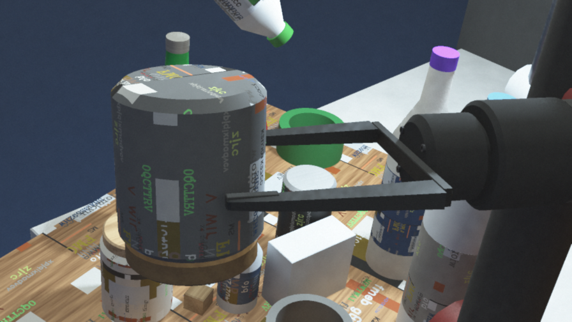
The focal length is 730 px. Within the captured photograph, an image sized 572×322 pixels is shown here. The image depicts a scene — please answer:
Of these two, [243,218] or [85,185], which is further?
[85,185]

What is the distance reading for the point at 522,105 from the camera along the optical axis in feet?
1.497

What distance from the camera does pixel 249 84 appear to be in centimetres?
40.6

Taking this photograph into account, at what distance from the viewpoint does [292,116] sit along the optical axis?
1163 mm

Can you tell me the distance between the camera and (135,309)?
798 mm

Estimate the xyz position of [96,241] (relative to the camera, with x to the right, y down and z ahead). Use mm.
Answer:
(-241, 103, 933)

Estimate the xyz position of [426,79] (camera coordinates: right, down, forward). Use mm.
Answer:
(158, -91, 821)

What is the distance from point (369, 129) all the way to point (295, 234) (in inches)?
14.71

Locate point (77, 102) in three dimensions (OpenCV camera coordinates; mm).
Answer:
(-785, -220, 2758)

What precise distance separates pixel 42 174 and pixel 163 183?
2.095m

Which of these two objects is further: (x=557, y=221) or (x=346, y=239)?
(x=346, y=239)

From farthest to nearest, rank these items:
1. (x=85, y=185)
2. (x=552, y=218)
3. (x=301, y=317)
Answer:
(x=85, y=185), (x=301, y=317), (x=552, y=218)

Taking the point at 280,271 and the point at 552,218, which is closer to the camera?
the point at 552,218

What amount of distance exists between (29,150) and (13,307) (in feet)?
5.698

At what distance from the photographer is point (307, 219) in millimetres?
882

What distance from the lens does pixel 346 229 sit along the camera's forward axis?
87.2 cm

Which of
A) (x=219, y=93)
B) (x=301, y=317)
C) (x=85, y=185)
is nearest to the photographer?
(x=219, y=93)

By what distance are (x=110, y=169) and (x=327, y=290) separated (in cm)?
165.9

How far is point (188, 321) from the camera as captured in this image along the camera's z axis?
83.7 centimetres

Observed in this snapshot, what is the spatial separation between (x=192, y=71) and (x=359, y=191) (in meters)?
0.121

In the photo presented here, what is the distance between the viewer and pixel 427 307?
31.43 inches

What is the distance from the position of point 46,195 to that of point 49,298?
149.9 centimetres

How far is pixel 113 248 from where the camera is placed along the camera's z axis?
76.2 cm
